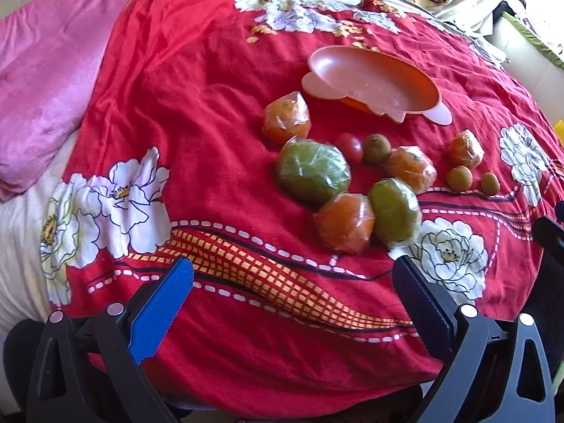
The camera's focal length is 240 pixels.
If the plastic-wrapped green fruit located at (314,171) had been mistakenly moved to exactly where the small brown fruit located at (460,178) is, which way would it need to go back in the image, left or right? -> left
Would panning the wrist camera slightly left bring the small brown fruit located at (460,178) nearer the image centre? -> no
